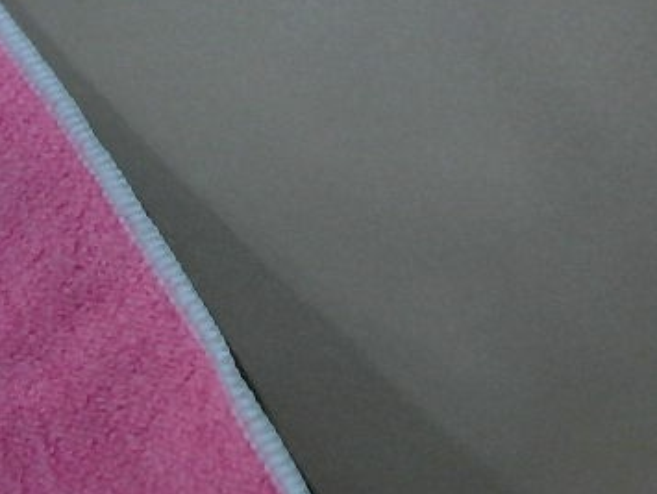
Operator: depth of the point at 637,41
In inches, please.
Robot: 7.3 inches
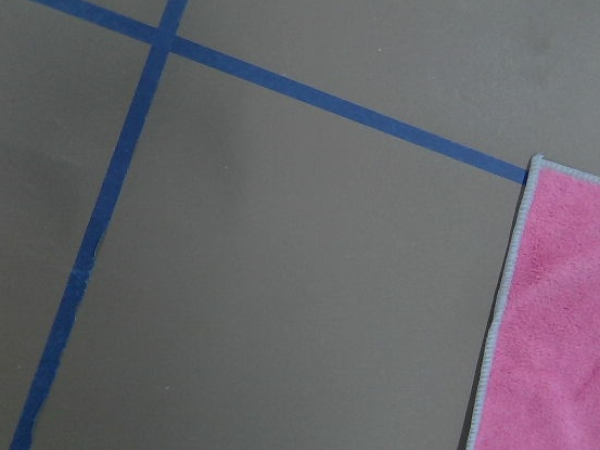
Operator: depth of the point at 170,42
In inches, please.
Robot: 11.4 inches
